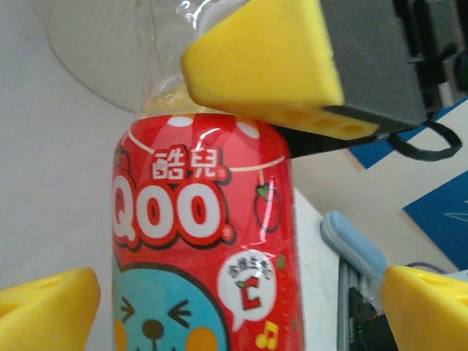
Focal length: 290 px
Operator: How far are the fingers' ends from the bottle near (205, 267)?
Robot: Distance is 3.2 cm.
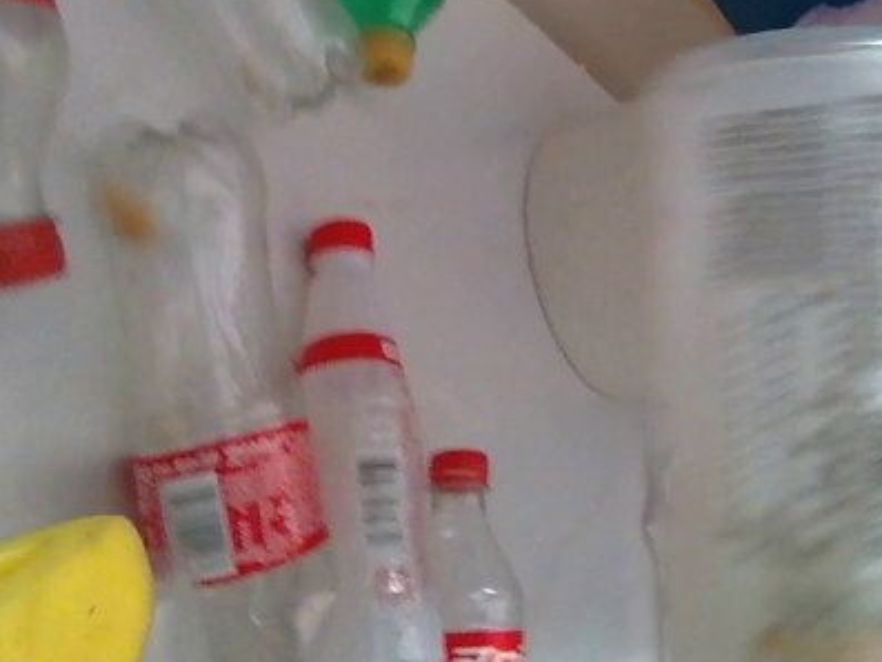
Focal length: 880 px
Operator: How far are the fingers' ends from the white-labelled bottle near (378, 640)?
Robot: Distance is 27.1 cm.
